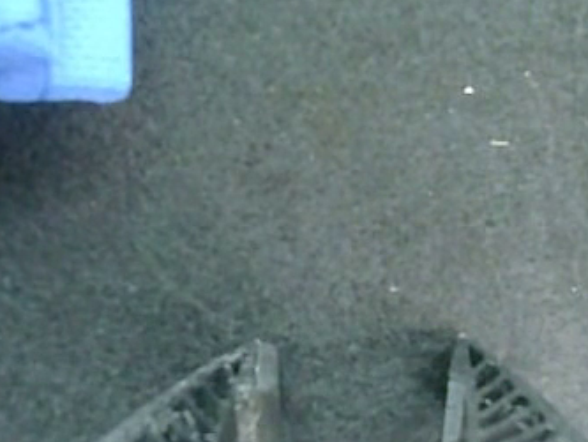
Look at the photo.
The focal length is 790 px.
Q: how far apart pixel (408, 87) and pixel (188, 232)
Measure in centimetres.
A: ~4.0 centimetres.
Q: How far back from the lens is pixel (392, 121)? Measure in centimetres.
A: ~12.2 centimetres.
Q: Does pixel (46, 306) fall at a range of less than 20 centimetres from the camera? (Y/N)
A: Y.
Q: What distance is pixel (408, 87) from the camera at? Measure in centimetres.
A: ~12.2 centimetres.
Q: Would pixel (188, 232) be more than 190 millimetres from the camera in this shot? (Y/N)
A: N.
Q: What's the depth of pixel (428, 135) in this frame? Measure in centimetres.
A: ~12.2 centimetres.
